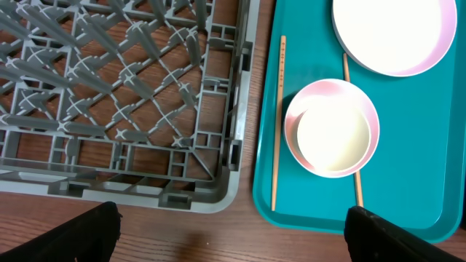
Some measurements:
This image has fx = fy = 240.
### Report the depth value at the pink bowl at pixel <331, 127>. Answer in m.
0.287

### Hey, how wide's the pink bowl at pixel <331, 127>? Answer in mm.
115

